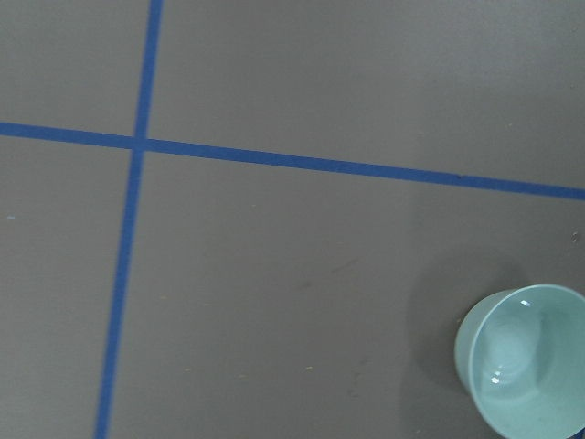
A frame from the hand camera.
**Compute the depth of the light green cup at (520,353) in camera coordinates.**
34.0 centimetres

